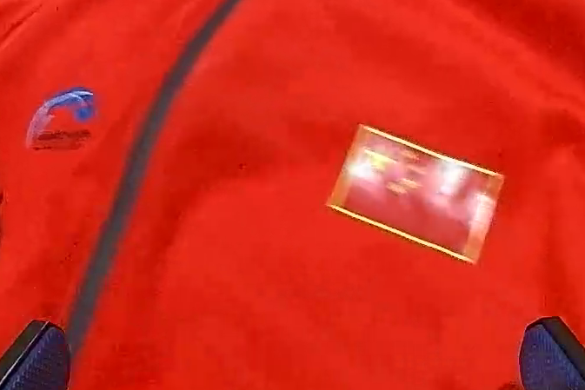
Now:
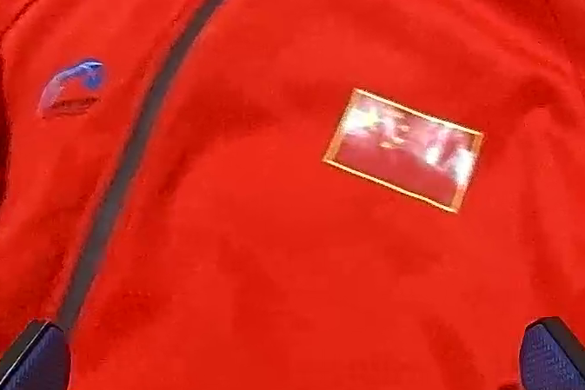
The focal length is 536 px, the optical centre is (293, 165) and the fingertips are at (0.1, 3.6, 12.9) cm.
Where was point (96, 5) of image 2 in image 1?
[87, 28]
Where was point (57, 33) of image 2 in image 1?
[46, 58]
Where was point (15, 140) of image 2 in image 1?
[3, 173]
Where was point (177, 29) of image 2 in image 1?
[174, 54]
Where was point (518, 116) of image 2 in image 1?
[541, 156]
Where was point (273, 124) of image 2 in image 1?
[276, 163]
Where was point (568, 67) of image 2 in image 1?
out of view
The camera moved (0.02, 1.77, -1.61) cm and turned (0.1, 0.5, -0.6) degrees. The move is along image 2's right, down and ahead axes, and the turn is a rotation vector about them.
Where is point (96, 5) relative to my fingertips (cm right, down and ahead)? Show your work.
Match in image 1: (87, 28)
Lens distortion: too large to triangulate
Estimated depth: about 30.4 cm
Right of the camera: about -12.1 cm
Down from the camera: about -9.9 cm
From the fingertips = (right, down, depth) - fingertips = (-12.1, -9.9, 30.4) - (0.1, 3.6, 12.9) = (-12.2, -13.5, 17.5) cm
Between the fingers? no
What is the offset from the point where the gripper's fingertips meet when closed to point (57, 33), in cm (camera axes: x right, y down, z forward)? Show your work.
Match in image 1: (46, 58)
Lens distortion: too large to triangulate
Estimated depth: about 30.5 cm
Right of the camera: about -14.8 cm
Down from the camera: about -8.3 cm
From the fingertips = (right, down, depth) - fingertips = (-14.8, -8.3, 30.5) - (0.1, 3.6, 12.9) = (-14.9, -11.9, 17.6) cm
Between the fingers? no
